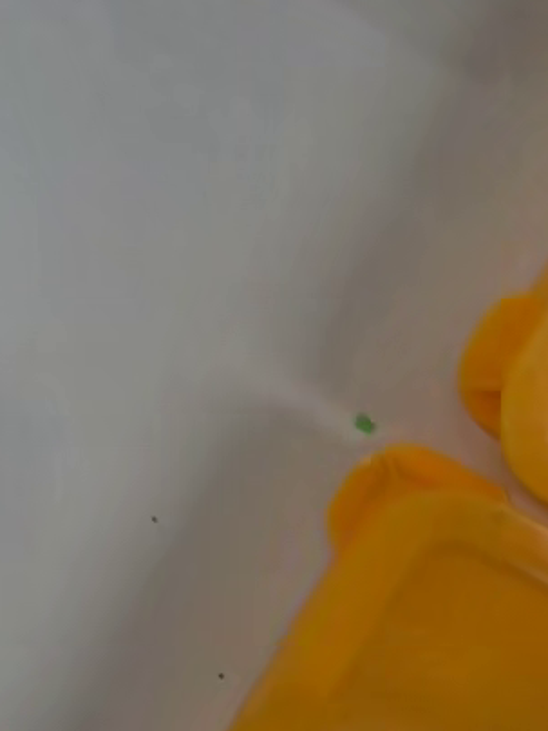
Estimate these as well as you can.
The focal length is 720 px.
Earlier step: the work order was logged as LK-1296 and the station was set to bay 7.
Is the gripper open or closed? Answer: Open, with a gap between the tips.
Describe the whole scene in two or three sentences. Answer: Orange-yellow plastic parts, likely the gripper's fingers, reach in from the right over a plain pale grey surface. A tiny green piece lies near their tips, and two small dark specks are visible further to the lower left. Soft shadows fall across the surface.
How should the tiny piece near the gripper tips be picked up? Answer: Pinch it gently and precisely.
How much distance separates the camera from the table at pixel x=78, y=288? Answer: About 23.7 cm from the camera.
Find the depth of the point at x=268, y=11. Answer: About 22.1 cm from the camera.
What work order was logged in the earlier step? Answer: The work order logged was LK-1296.
